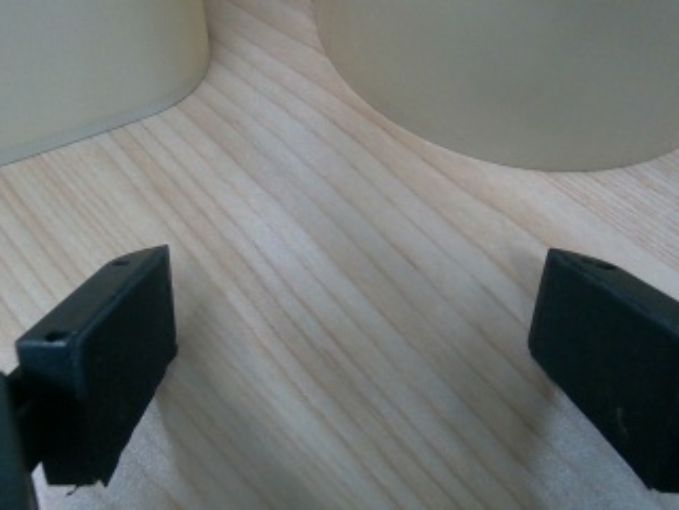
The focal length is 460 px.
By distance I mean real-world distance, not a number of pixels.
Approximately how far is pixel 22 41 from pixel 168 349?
7.7 centimetres

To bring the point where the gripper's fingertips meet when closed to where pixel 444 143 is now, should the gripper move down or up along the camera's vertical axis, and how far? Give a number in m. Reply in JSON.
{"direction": "up", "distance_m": 0.037}

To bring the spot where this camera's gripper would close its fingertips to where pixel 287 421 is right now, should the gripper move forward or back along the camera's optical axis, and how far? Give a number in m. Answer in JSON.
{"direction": "back", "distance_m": 0.020}

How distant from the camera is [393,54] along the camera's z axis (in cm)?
11.9

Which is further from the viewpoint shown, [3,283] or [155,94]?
[155,94]

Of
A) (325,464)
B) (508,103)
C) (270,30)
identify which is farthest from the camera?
(270,30)

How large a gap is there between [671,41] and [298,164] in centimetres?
8.4

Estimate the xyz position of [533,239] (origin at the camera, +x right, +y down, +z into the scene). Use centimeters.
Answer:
(4.8, -0.4, 11.7)

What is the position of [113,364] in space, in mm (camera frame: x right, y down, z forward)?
(-32, 16, 63)

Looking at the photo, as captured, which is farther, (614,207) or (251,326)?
(614,207)

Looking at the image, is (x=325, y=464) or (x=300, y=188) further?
(x=300, y=188)

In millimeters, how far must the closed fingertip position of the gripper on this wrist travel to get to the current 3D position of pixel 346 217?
16

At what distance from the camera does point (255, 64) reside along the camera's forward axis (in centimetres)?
14.1

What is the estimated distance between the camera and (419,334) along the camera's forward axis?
10.3cm

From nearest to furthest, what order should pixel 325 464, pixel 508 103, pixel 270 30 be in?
pixel 325 464 < pixel 508 103 < pixel 270 30

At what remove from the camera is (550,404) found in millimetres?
98

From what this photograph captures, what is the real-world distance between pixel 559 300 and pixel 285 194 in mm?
68

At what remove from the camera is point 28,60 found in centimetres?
10.1

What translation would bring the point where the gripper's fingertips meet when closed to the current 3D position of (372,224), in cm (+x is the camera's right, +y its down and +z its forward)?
(0.7, -1.4, 0.3)

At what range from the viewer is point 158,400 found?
9.3 centimetres

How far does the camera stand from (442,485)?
89 millimetres

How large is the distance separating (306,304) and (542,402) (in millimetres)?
53

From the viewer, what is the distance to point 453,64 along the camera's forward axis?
11.1cm

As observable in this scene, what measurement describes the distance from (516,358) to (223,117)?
9.8 cm

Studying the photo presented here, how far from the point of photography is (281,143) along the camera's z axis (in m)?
0.127

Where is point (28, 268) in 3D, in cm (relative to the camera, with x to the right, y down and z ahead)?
(-7.4, 0.3, 10.5)

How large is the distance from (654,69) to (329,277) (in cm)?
8.2
